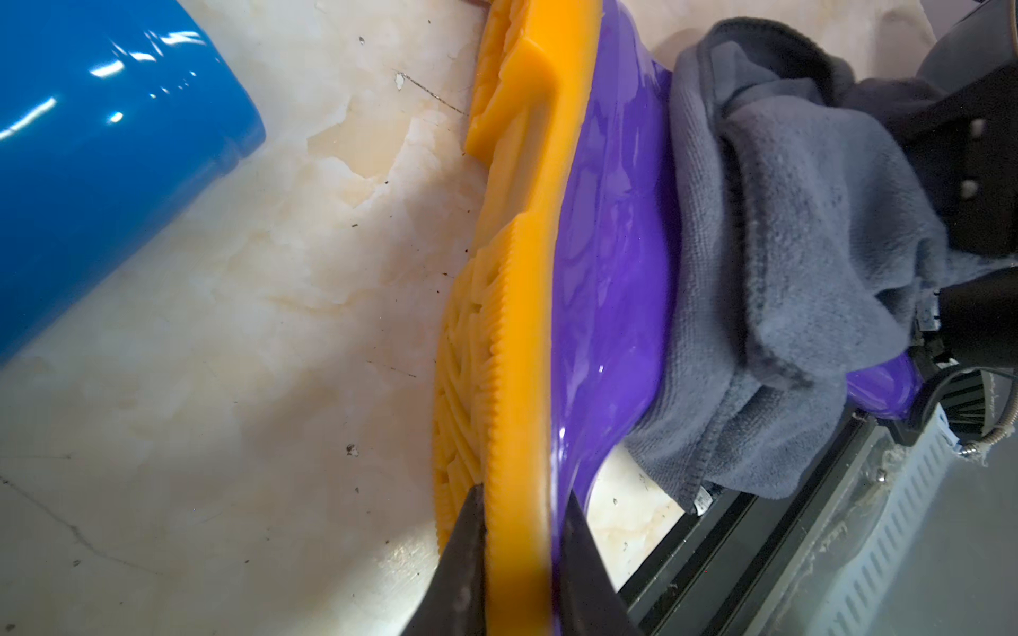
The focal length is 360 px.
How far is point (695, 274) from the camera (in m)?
0.125
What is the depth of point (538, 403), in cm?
7.6
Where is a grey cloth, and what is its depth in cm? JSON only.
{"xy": [814, 253], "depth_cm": 12.0}
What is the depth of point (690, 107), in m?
0.145
